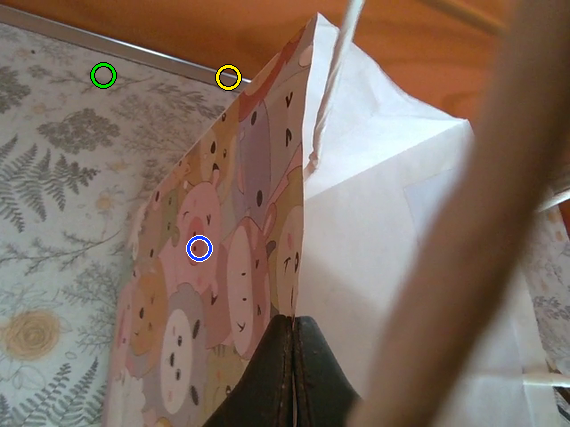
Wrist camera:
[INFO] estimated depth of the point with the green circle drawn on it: 0.40 m
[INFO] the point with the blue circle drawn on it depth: 0.18 m
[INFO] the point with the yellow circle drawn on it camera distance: 0.48 m
